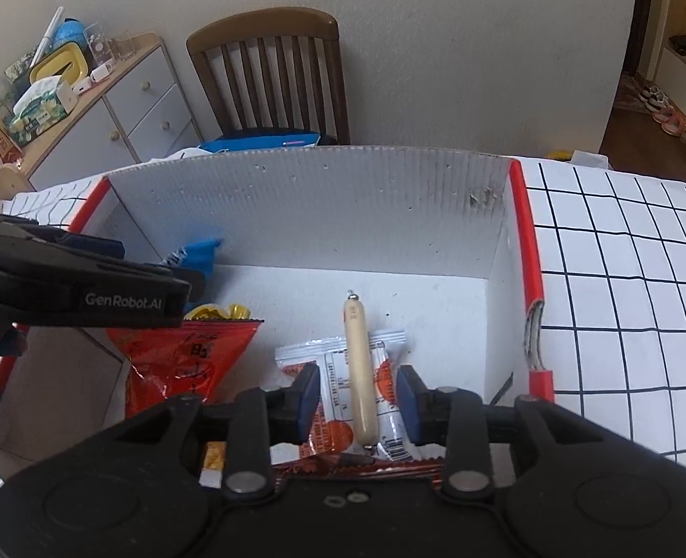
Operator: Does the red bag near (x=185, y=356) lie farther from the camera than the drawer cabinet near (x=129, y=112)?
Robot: no
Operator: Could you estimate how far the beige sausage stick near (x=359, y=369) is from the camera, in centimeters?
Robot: Approximately 19.1 centimeters.
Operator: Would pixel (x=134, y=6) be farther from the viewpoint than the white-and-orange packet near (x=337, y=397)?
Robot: yes
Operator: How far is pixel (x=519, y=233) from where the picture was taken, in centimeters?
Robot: Estimated at 15.2 centimeters.
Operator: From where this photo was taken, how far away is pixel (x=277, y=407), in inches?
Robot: Estimated at 3.6 inches.
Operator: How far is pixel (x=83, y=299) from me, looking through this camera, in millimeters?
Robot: That's 103 millimeters.
